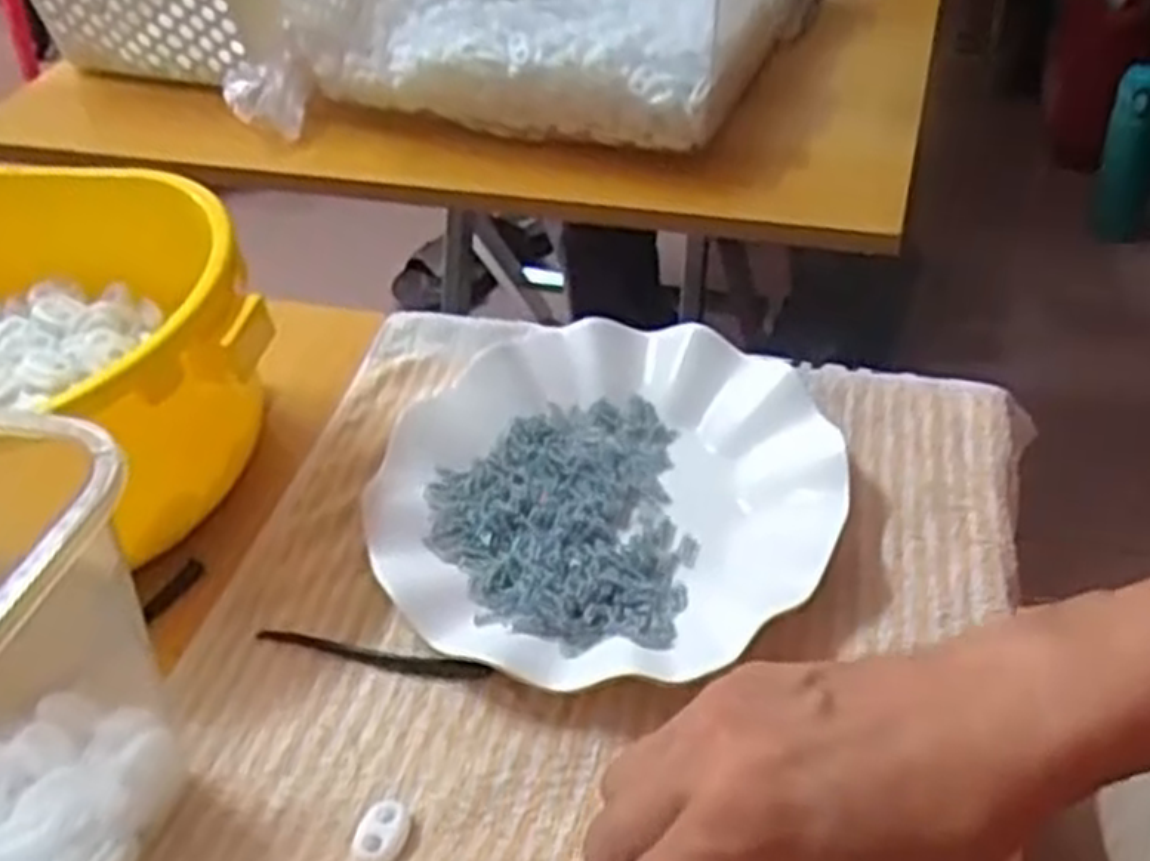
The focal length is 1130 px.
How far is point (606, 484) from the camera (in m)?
0.444
